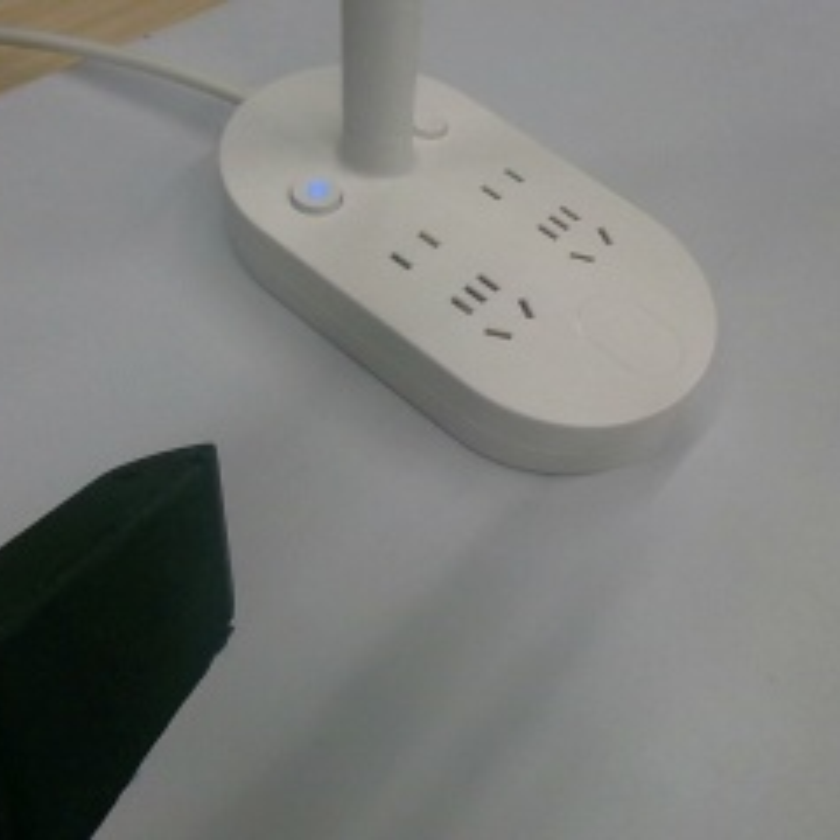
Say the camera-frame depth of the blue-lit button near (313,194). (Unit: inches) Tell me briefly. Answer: The blue-lit button near (313,194) sits 9.3 in from the camera.
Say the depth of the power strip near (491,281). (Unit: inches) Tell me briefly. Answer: The power strip near (491,281) sits 9.2 in from the camera.
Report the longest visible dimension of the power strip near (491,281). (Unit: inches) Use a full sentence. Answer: Judging from the image, the power strip near (491,281) is about 6.9 in long.
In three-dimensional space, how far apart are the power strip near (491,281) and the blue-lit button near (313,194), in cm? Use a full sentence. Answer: The segment joining the power strip near (491,281) and the blue-lit button near (313,194) has a length of 6.2 cm.
